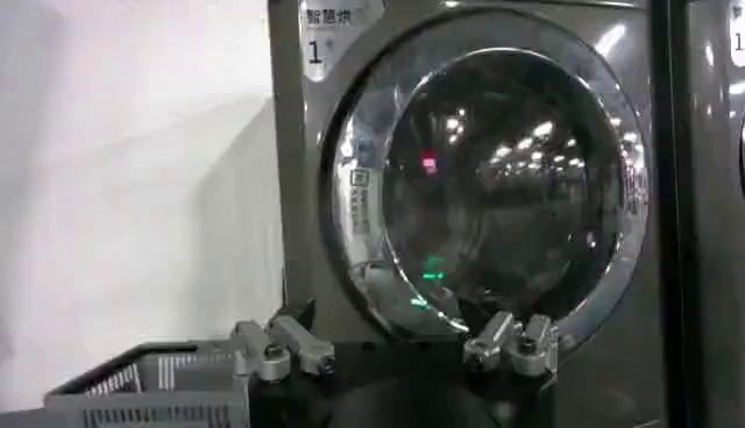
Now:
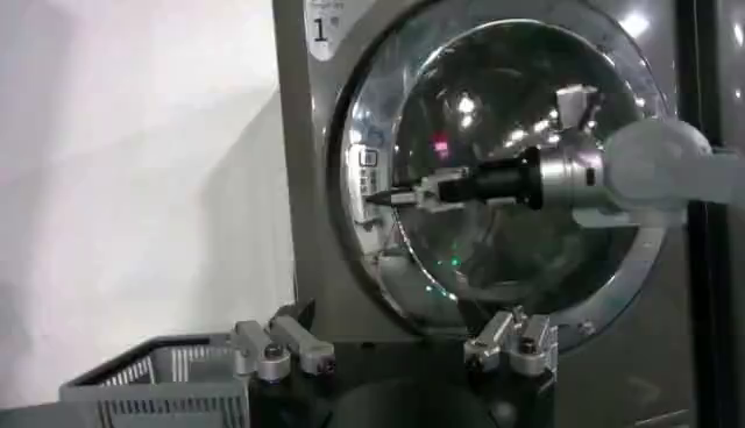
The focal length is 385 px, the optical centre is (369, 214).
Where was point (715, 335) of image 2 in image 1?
[685, 348]
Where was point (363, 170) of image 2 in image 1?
[354, 189]
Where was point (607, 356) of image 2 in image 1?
[584, 368]
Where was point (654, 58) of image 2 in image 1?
[629, 83]
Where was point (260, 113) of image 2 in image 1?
[251, 122]
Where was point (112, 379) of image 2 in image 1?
[97, 388]
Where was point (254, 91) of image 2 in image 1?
[244, 97]
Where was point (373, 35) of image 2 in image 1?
[365, 58]
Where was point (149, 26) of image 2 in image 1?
[143, 33]
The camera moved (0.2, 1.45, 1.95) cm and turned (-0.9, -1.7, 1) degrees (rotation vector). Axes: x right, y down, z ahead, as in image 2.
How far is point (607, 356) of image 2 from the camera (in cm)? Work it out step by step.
Match in image 1: (584, 368)
Lens distortion: small
Corrected for the turn = (584, 368) rotated by (0.9, 1.7, -1) degrees = (601, 360)
Disparity in x = 601 − 607 = -6 px, too small to triangulate
Depth by eye ≈ 64.1 cm
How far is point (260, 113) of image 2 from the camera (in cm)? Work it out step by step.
Match in image 1: (251, 122)
Lens distortion: small
Corrected for the turn = (251, 122) rotated by (0.9, 1.7, -1) degrees = (261, 118)
Disparity in y = 118 − 113 = 5 px, too small to triangulate
Depth by eye ≈ 132.3 cm
